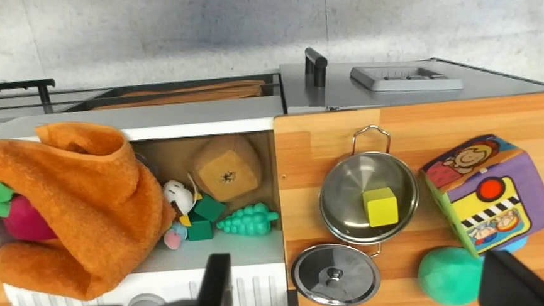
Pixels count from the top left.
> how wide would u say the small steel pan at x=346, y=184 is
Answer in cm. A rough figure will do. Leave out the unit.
10
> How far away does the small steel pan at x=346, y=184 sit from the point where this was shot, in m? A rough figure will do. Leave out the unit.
0.48
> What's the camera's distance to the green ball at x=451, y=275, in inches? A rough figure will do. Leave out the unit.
18
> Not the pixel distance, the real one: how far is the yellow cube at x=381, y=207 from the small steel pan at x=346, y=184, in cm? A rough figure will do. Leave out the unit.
4
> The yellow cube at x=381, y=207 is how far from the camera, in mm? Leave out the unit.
468
